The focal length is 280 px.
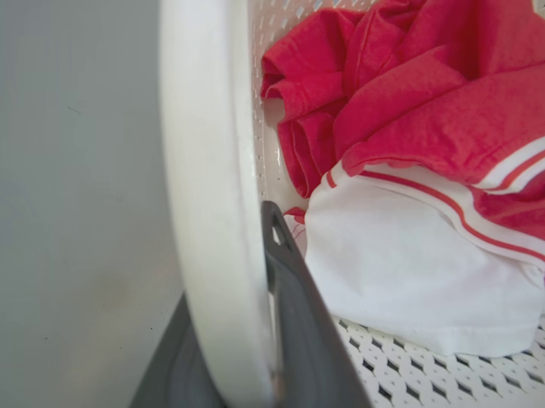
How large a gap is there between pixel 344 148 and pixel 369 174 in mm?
19

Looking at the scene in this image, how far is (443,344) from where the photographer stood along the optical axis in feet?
0.471

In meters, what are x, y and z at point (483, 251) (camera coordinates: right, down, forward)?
(0.098, 0.022, 0.138)

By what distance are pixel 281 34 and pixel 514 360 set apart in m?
0.205

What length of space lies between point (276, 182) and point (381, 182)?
0.068m

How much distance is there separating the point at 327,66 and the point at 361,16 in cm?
3.3

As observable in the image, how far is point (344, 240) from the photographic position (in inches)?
5.62

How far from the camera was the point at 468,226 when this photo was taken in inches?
5.38

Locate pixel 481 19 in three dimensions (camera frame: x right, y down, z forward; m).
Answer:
(0.096, -0.085, 0.129)

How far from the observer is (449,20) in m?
0.137

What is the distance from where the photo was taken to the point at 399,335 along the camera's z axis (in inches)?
5.88

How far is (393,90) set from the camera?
0.448 feet

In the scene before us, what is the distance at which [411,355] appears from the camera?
143 mm

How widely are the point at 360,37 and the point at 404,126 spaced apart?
58 mm

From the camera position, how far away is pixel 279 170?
0.605 ft

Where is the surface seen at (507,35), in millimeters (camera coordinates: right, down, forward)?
(106, -76, 128)

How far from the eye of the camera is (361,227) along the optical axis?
14.1 cm

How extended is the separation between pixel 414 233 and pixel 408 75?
0.246 feet
